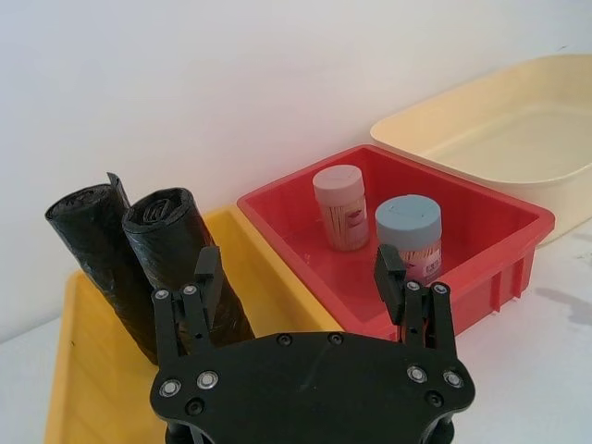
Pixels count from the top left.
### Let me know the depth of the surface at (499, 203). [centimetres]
Roughly 29.4 cm from the viewpoint.

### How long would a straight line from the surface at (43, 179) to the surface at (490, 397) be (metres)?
It's about 0.419 m.

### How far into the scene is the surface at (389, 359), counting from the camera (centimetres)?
Close to 11.0 cm.

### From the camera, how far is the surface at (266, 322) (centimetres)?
Roughly 33.1 cm from the viewpoint.

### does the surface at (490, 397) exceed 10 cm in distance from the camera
Yes

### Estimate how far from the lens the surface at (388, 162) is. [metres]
That's 0.415 m.

